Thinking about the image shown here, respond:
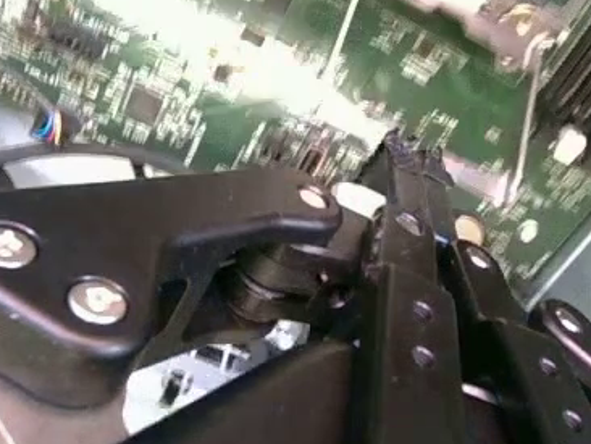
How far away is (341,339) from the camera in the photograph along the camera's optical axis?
97 millimetres

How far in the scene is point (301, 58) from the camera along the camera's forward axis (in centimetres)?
21.2

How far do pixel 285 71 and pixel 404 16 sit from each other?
4.3cm

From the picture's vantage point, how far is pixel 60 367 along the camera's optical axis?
0.067 metres

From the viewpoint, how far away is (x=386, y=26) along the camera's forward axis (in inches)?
7.98

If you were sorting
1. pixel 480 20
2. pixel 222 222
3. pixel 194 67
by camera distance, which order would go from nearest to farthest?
pixel 222 222
pixel 480 20
pixel 194 67

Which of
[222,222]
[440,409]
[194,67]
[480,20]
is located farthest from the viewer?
[194,67]

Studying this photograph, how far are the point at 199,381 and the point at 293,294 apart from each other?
0.084 meters

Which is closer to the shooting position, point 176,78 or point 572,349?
point 572,349

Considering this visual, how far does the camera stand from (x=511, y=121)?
8.51 inches

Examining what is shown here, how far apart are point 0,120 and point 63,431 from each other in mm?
205

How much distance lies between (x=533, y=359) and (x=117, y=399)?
57mm

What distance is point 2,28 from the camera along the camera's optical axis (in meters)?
0.215

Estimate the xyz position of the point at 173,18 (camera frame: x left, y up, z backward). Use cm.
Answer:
(3.8, 6.5, -20.8)

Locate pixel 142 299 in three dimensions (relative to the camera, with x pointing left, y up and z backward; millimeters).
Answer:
(17, -9, -75)

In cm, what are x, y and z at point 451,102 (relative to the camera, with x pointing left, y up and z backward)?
(-5.3, 4.1, -21.5)

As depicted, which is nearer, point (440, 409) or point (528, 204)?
point (440, 409)

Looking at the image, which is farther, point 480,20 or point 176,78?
point 176,78

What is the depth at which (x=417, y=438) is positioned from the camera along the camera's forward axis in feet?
0.221

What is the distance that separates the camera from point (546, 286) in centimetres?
24.4

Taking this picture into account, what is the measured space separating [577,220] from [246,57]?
0.447 ft

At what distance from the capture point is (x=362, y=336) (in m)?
0.087

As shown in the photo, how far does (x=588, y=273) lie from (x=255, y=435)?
192 millimetres
